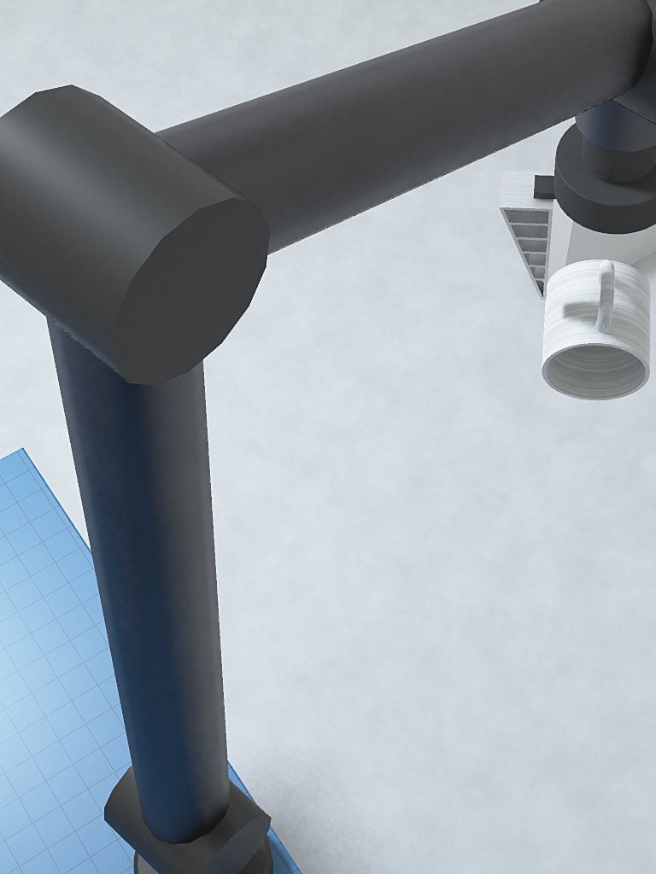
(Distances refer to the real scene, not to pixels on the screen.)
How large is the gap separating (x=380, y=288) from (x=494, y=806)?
0.84 m

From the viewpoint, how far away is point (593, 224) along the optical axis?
3.011 ft

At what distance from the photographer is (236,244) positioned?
532 mm

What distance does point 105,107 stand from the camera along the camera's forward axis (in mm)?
539

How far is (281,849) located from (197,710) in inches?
14.29

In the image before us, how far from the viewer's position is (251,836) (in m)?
1.01

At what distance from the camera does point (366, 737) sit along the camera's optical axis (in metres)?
1.83

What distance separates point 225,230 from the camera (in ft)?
1.71

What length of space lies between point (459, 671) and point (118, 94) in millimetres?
1227

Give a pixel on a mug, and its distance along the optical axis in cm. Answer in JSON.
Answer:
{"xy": [597, 318], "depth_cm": 102.9}

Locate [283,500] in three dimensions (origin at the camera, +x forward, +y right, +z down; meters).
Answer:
(2.033, -0.064, 0.091)

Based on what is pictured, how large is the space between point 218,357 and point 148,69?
0.66 metres

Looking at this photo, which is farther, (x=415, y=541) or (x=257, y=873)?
(x=415, y=541)

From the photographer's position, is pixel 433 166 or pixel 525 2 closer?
pixel 433 166

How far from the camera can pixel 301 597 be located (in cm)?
194.8

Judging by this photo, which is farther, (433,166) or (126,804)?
(126,804)

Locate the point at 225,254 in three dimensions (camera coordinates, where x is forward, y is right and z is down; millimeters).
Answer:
(531, -38, -68)

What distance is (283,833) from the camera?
5.808ft
